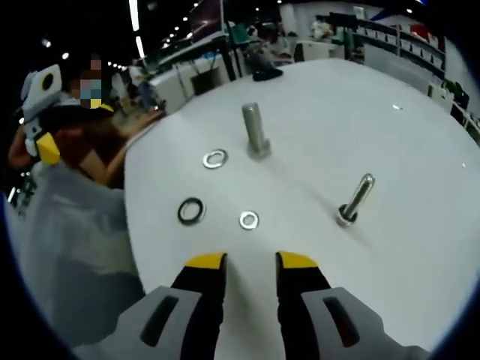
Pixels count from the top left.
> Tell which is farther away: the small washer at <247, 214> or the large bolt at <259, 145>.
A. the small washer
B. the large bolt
B
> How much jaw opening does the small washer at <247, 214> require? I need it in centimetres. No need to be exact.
2 cm.
